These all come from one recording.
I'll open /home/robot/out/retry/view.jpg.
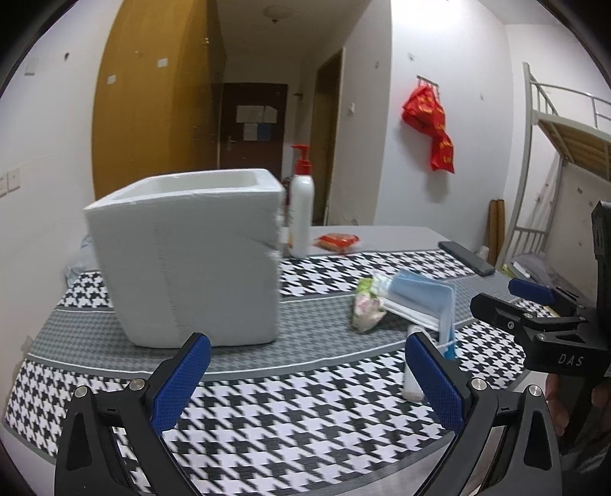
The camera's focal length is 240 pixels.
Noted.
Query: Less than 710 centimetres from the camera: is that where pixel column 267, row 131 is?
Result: Yes.
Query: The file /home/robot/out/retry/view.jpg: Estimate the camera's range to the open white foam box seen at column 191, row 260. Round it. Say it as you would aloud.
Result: Seventeen centimetres.
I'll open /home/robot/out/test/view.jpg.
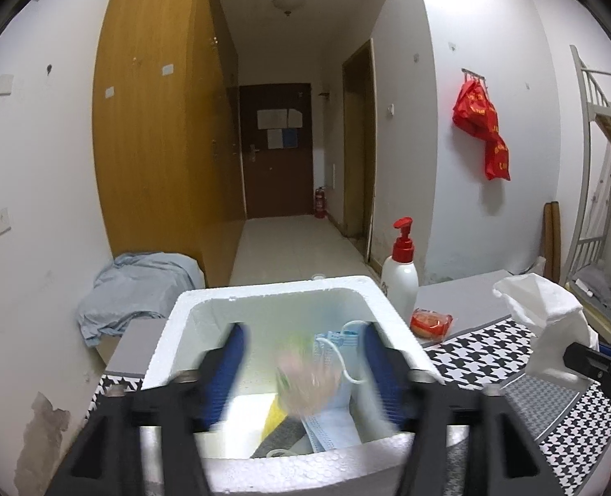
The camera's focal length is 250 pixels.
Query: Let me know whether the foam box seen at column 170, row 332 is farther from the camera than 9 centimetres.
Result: Yes.
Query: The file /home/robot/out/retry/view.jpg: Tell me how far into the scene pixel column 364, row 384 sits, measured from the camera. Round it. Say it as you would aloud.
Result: Twenty centimetres.
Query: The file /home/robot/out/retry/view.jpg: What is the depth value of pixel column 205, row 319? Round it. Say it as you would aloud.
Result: Twenty centimetres.
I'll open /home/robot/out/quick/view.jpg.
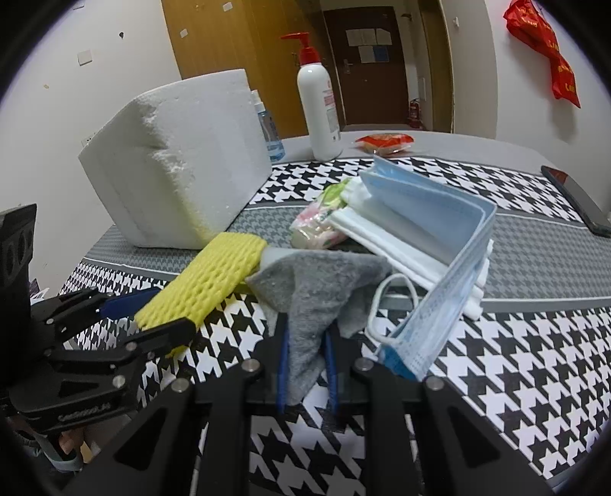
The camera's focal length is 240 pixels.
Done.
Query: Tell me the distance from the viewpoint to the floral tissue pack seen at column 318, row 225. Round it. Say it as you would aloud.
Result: Sixteen centimetres.
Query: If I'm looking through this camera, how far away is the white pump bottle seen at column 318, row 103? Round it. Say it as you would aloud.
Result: Twenty-six centimetres.
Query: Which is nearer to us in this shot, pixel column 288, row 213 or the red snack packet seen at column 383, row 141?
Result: Pixel column 288, row 213.
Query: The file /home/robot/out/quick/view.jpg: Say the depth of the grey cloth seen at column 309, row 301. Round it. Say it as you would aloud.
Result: Ten centimetres.
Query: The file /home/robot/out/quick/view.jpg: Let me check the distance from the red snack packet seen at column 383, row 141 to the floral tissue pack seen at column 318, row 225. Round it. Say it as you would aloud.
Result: Twenty-one centimetres.
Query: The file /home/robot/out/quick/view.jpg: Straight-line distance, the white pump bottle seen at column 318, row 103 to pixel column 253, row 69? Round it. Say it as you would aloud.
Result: One hundred twenty centimetres.
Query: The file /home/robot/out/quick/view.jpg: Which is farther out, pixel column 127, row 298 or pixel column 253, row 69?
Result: Pixel column 253, row 69.
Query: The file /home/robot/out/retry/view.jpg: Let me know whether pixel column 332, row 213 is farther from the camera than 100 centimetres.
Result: Yes.
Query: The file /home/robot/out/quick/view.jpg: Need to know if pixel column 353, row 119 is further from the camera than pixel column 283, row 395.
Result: Yes.
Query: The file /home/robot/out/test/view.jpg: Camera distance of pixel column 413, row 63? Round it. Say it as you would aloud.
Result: One hundred thirteen centimetres.
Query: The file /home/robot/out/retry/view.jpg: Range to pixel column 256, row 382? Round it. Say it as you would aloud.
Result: Twenty centimetres.
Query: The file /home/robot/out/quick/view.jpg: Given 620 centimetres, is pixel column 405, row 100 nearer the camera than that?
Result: Yes.
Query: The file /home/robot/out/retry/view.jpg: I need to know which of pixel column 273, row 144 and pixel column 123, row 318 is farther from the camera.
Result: Pixel column 273, row 144.
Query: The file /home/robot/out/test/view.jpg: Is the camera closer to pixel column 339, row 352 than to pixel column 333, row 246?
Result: Yes.
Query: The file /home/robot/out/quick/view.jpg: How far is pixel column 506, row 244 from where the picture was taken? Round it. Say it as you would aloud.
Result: Fourteen centimetres.
